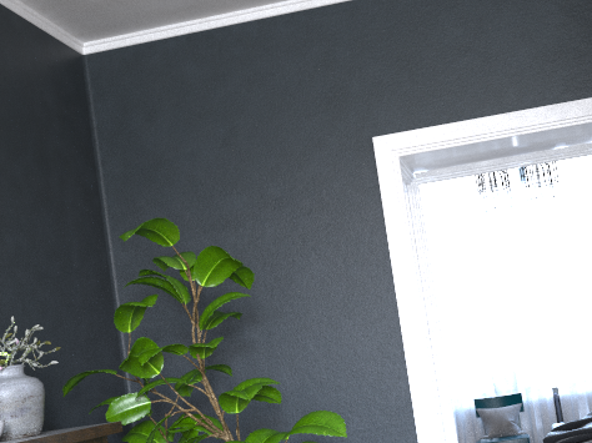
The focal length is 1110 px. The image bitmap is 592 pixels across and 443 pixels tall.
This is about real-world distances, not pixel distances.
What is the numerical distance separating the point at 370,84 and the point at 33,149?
5.18 feet

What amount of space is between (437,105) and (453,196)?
4518 millimetres

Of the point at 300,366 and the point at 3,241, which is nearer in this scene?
the point at 3,241

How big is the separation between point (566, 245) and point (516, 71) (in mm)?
4555

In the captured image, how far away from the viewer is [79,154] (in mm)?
5264

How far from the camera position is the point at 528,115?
16.5ft

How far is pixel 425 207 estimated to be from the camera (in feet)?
31.6

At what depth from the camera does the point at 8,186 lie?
4457 millimetres

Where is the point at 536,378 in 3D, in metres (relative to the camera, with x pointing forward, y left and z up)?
(9.30, -2.04, -1.33)

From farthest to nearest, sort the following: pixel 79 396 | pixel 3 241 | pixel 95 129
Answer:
pixel 95 129 > pixel 79 396 > pixel 3 241

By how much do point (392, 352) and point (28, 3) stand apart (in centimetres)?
224

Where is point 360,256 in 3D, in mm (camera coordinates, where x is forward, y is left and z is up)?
(5157, -300, -164)

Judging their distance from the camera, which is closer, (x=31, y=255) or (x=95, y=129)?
(x=31, y=255)

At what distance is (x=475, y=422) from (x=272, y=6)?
514cm

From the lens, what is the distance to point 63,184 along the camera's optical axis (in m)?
5.01

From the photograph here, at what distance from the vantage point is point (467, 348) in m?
9.46

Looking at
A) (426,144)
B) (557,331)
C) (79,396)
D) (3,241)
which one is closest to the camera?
(3,241)

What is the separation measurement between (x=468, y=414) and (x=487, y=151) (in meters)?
4.27

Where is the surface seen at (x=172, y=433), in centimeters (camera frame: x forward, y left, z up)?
(426, 48, -82)

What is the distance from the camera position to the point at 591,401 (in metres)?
9.19

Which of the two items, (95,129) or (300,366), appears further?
(95,129)

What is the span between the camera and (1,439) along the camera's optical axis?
11.4 ft

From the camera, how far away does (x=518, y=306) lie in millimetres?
9445
